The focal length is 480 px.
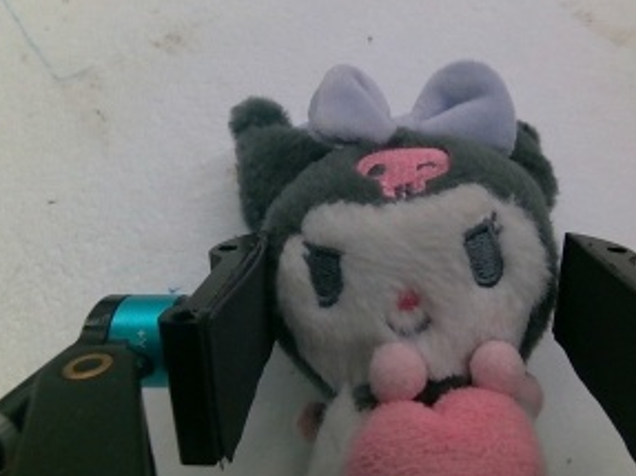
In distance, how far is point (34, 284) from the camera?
143 mm

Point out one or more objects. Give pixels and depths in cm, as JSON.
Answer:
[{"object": "small plush doll", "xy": [404, 277], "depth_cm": 7.9}]

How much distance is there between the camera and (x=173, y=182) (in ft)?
0.515

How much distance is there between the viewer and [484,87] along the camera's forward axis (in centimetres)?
9.5

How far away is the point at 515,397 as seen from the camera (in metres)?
0.072

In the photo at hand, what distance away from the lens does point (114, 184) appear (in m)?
0.158

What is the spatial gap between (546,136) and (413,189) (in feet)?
0.327

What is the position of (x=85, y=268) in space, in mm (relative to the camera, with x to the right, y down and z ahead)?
(-66, 9, 144)

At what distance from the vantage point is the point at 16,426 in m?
0.066

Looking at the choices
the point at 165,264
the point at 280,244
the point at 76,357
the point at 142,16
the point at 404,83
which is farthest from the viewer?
the point at 142,16

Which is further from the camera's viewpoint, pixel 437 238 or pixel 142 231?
pixel 142 231

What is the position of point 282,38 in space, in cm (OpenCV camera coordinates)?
(-1.3, -7.6, 18.7)

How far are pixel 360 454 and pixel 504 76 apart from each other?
0.151 m

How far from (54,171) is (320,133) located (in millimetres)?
106

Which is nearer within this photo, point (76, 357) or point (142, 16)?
point (76, 357)

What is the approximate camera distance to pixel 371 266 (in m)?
0.081

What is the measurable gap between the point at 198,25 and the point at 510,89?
0.399ft

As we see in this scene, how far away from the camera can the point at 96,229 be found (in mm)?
151
